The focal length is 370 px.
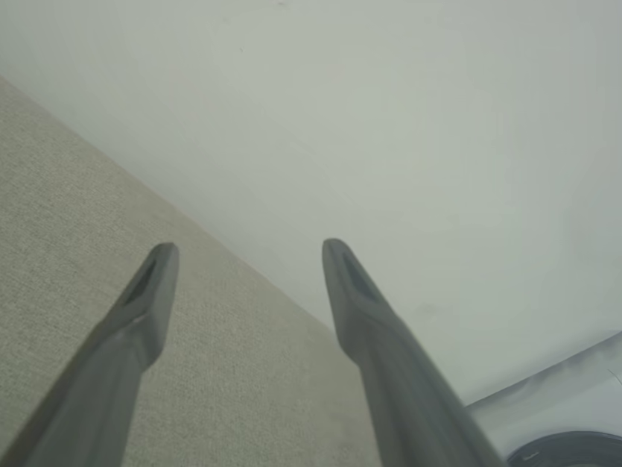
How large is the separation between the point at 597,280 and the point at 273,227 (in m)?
0.861

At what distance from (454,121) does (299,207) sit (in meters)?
0.300

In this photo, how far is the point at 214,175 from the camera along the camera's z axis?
0.590 meters

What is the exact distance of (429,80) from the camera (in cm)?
59.0

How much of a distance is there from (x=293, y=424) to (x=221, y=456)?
10.6 cm

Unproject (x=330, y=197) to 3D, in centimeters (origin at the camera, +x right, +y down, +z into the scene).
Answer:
(3.3, -6.6, 66.9)

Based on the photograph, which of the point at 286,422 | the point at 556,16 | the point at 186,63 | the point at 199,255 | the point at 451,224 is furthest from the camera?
the point at 451,224

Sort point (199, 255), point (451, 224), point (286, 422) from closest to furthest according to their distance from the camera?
point (286, 422) → point (199, 255) → point (451, 224)

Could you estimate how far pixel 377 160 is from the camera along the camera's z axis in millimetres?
649

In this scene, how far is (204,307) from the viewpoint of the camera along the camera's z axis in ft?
1.101

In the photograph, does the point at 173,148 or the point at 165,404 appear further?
the point at 173,148

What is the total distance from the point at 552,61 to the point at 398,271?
45.9 cm

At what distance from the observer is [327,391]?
1.435ft

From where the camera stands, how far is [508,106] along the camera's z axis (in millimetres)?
648

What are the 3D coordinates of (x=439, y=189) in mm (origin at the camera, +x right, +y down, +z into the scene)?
(240, -83, 717)

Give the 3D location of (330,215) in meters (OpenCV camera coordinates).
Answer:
(0.034, -0.034, 0.692)

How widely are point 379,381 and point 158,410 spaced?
8.28 inches

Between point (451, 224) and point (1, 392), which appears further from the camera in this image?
point (451, 224)

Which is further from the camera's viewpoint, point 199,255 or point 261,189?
point 261,189

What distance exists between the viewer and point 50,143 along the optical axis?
30.3 cm

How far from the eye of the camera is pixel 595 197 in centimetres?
81.6

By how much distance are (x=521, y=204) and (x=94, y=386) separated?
86.2 centimetres

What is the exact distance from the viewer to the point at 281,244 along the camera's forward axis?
0.703 m
